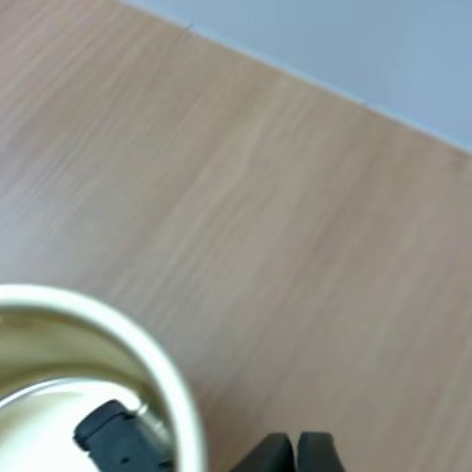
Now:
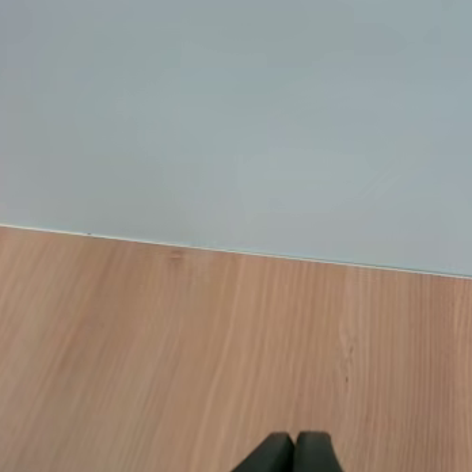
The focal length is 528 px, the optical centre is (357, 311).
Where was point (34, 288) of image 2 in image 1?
[299, 149]
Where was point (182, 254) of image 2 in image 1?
[465, 160]
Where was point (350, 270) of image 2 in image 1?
out of view
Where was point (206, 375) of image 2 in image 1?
[471, 313]
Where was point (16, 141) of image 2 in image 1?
out of view
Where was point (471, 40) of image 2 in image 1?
out of view
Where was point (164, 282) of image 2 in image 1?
[440, 187]
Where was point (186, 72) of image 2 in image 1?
out of view
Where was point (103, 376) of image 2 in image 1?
[358, 276]
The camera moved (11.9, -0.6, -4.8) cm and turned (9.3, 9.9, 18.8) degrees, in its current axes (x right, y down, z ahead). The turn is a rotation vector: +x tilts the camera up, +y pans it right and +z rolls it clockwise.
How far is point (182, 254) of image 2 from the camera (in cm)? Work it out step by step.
Same point in image 1: (465, 160)
Lens distortion: small
Corrected for the turn = (465, 160) rotated by (-9.3, -9.9, -18.8) degrees = (334, 239)
Shift in x = 334 - 182 = 152 px
Pixels from centre = 334 - 357 = -23 px
Depth = (focal length * move right - pixels from centre * move ahead) / shift = (528 * 11.9 - (-23) * (-4.8)) / 152 = (6283.2 - 110.4) / 152 = 6172.8 / 152 = 40.6 cm
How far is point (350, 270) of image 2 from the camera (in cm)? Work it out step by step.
Same point in image 1: out of view, so can't triangulate
Estimated depth ~ 40.5 cm
